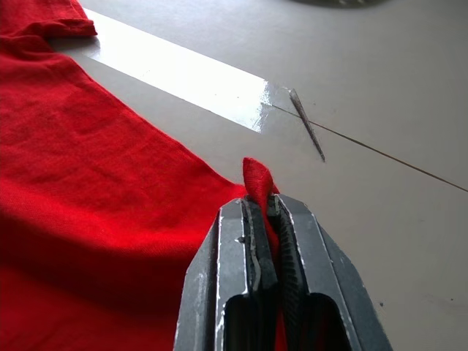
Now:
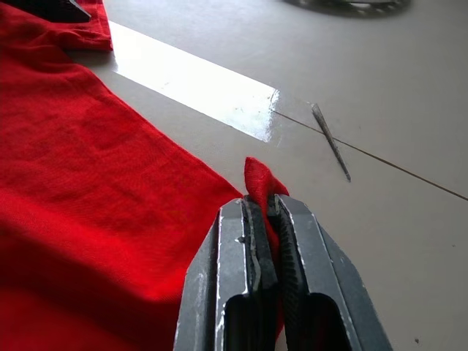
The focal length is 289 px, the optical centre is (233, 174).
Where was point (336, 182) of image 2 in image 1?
[310, 162]
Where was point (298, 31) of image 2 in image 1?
[279, 21]
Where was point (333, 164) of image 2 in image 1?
[308, 146]
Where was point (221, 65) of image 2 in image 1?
[202, 53]
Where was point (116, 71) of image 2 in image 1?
[98, 57]
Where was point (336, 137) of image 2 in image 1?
[312, 120]
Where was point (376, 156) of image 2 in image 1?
[350, 138]
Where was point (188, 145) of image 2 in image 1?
[168, 129]
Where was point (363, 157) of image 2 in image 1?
[338, 139]
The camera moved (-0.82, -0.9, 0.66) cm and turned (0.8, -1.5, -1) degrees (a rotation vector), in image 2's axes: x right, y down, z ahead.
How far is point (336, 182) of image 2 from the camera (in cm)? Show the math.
Same point in image 1: (310, 162)
Lens distortion: small
With the camera's turn undone = (310, 162) rotated by (-0.8, 1.5, 1) degrees = (318, 167)
Parallax in x = 318 − 336 = -18 px
Pixels from centre = 318 − 233 = 85 px
Depth = (focal length × move right − pixels from centre × move ahead) / parallax = (289 × (-0.82) − 85 × 0.66) / (-18) = (-236.98 − 56.1) / (-18) = -293.08 / (-18) = 16.3 cm
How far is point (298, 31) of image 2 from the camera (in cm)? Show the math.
Same point in image 1: (279, 21)
Lens distortion: small
With the camera's turn undone = (279, 21) rotated by (-0.8, 1.5, 1) degrees = (289, 26)
Parallax in x = 289 − 298 = -9 px, too small to triangulate
Estimated depth ≈ 28.6 cm
